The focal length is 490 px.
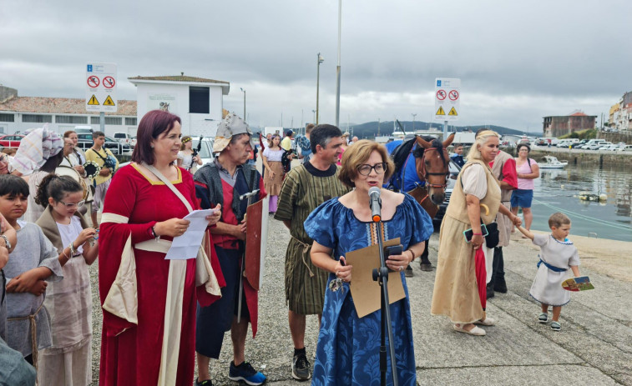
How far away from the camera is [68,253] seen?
10.3 ft

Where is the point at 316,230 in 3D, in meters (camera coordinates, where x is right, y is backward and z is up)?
(0.01, -3.03, -0.23)

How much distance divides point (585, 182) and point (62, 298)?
124ft

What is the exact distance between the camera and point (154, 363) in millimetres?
2971

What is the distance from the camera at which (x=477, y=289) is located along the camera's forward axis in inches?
208

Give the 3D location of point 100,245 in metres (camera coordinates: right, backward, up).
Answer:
(-1.25, -2.86, -0.31)

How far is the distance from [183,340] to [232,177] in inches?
51.1

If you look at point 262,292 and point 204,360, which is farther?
point 262,292

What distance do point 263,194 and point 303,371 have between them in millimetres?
1501

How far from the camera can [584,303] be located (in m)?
6.38

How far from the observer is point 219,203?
3.74 metres

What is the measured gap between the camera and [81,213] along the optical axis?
3836mm

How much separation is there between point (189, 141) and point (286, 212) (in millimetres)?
8099

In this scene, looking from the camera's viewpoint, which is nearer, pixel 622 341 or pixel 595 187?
pixel 622 341

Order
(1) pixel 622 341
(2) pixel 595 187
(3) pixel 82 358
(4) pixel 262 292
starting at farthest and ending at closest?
(2) pixel 595 187
(4) pixel 262 292
(1) pixel 622 341
(3) pixel 82 358

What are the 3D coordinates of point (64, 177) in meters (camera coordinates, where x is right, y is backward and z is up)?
(-1.76, -3.47, 0.11)

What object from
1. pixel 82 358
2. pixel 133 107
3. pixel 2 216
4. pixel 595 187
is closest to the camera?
pixel 2 216

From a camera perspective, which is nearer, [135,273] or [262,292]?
[135,273]

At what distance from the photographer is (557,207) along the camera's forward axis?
62.2 feet

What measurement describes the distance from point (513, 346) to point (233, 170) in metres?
3.30

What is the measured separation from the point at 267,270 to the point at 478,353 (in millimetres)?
3493

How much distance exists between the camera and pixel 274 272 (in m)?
7.25

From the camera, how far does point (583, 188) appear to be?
29250 mm
